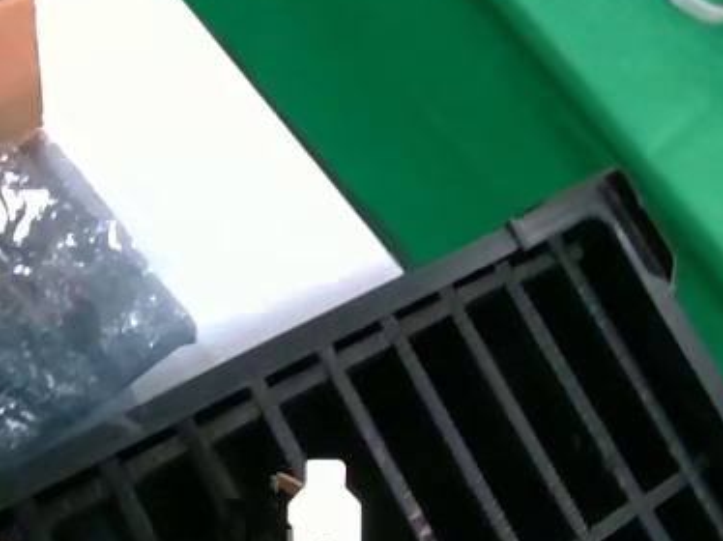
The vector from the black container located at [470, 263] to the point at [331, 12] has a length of 56 centimetres.
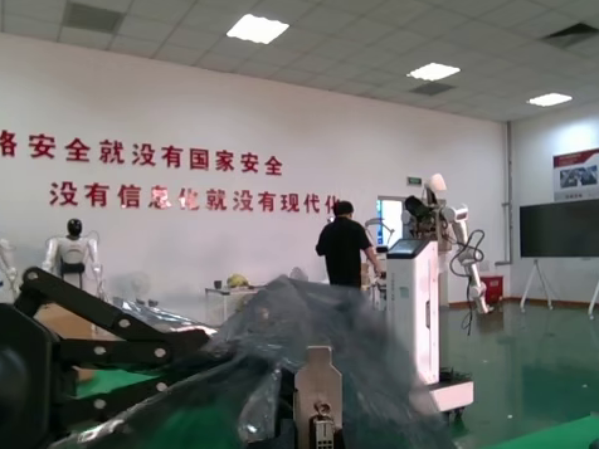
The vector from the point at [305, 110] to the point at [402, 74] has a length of 136 centimetres.
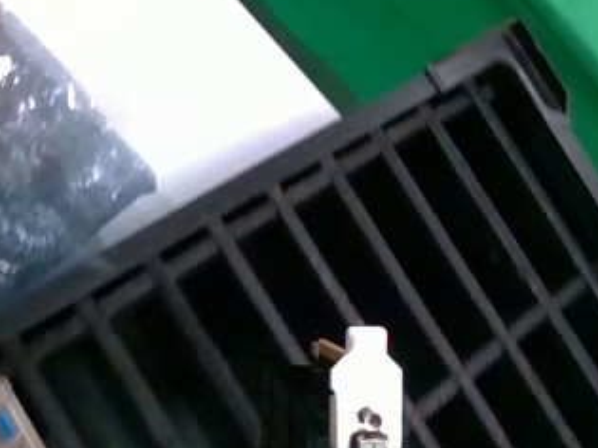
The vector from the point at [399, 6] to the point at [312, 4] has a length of 14 centimetres.
